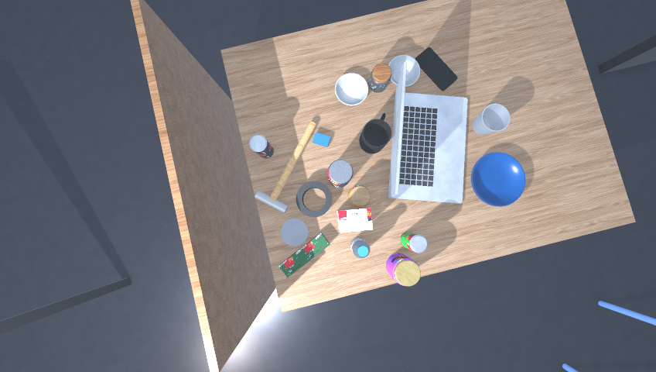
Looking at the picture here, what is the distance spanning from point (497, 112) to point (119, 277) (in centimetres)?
192.5

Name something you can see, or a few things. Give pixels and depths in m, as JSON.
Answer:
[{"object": "jar", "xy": [339, 173], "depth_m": 0.945}, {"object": "bowl", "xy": [411, 72], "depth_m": 1.110}]

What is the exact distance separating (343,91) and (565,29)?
79.9 cm

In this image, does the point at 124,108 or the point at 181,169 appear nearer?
the point at 181,169

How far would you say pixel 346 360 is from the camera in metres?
1.699

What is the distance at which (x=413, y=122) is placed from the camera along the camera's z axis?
1.094m

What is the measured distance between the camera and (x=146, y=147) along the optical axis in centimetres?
178.1

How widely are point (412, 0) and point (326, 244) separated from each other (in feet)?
5.088

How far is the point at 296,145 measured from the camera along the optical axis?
1.100m

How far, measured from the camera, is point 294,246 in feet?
3.528

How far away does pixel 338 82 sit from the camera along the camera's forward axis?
109.4 centimetres

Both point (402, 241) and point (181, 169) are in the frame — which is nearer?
point (181, 169)

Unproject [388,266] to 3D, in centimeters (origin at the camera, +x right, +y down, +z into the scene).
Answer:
(19.0, 25.0, 101.9)

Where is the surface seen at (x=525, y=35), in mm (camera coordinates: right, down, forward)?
(684, -521, 1129)

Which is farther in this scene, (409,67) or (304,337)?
(304,337)

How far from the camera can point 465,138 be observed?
1090mm

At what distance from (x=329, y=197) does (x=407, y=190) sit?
0.262 meters

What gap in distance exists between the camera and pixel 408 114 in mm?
1095
